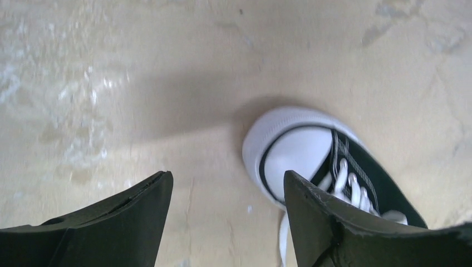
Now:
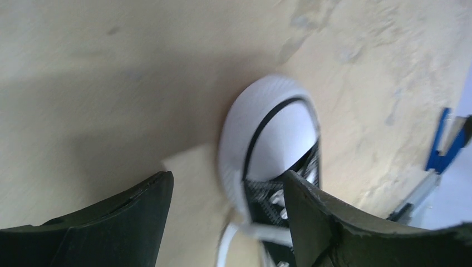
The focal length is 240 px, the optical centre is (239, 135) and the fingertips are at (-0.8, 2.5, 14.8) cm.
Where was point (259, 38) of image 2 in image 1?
[345, 22]
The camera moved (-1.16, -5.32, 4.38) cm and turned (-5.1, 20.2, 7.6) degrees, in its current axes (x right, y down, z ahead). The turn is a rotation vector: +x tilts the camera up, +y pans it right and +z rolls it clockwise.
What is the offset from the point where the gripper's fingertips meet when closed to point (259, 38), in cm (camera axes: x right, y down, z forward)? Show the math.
Same point in image 1: (345, 22)
Lens distortion: small
Without the rotation = (345, 22) rotated by (5.1, -20.2, -7.6) degrees = (241, -3)
Shift in y = -3 - 38 = -41 px
Pixels from centre = -3 - 135 = -138 px
Depth = (focal length * move down - pixels from centre * move ahead) / shift = (240 * (-5.32) - (-138) * 4.38) / (-41) = (-1276.8 - (-604.44)) / (-41) = -672.36 / (-41) = 16.4 cm
Right of the camera = (x - centre x) * depth / focal length = (259 - 239) * 16.4 / 240 = 1.4 cm
Down from the camera = (y - centre y) * depth / focal length = (38 - 135) * 16.4 / 240 = -6.6 cm
From the fingertips = (right, down, depth) - fingertips = (1.4, -6.6, 16.4) - (-0.8, 2.5, 14.8) = (2.2, -9.1, 1.6) cm
Between the fingers? no
